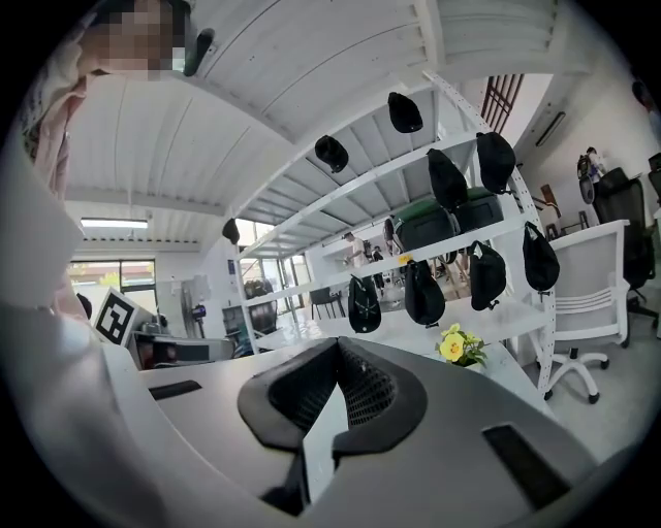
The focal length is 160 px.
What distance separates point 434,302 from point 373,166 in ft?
4.048

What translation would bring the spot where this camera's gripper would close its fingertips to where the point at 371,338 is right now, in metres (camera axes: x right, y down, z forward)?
(0.197, 0.357, 0.681)

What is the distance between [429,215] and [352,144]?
0.722 metres

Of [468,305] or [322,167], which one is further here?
[322,167]

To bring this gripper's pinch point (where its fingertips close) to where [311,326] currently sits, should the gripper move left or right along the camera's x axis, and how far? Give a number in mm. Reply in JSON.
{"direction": "left", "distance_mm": 229}

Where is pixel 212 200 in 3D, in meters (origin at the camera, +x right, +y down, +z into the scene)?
(-2.241, -1.137, 2.279)

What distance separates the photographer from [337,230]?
1.411 m

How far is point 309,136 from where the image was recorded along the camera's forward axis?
1.524 meters

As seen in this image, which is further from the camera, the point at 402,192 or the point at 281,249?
the point at 281,249

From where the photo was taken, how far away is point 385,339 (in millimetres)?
728

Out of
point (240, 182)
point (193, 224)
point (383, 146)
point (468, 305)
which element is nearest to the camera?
point (468, 305)

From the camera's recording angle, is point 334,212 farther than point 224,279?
No

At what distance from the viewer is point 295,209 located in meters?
1.639

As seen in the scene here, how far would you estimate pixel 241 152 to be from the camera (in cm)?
162.8

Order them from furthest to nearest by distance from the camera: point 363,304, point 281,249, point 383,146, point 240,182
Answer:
point 240,182, point 281,249, point 383,146, point 363,304

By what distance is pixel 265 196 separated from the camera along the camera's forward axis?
4.028ft

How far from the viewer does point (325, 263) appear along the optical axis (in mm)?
5628

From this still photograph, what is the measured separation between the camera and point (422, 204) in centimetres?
70.9

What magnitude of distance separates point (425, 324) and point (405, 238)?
1.365ft

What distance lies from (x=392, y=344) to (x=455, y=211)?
73.2cm

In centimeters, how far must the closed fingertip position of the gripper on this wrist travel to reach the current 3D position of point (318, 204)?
82.5

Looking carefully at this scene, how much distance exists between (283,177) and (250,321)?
1262 mm

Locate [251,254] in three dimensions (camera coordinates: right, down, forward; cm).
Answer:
(-75.5, -8.1, 129.2)

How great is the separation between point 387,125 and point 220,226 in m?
3.408

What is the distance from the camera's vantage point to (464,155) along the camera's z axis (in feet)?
1.849

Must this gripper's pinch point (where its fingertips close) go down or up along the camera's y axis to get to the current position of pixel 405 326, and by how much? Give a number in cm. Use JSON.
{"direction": "down", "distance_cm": 31.2}

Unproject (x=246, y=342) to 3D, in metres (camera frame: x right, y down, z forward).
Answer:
(-1.048, 0.932, 1.561)
